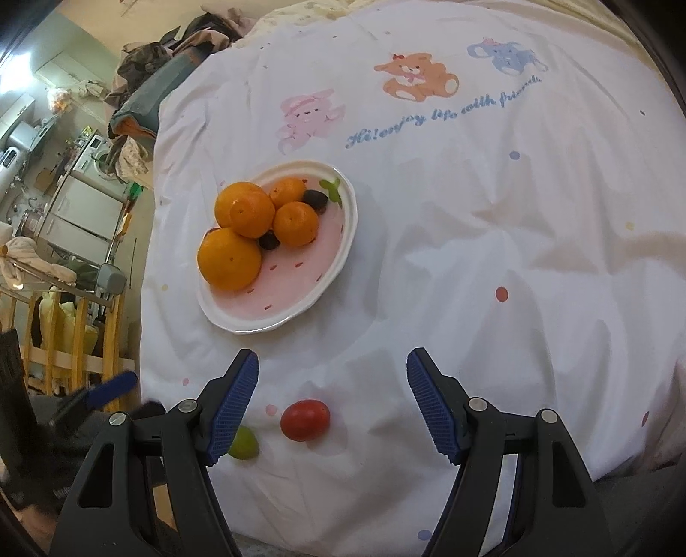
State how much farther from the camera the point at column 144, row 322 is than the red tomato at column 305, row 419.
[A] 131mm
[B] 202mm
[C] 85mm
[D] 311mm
A
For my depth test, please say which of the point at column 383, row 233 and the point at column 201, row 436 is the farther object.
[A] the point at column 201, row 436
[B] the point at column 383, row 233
B
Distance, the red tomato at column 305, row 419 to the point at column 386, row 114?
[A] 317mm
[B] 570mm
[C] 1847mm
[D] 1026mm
A
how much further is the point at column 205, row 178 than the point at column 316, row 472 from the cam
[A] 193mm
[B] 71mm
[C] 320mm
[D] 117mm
A
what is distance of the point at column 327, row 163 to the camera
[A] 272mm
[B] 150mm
A
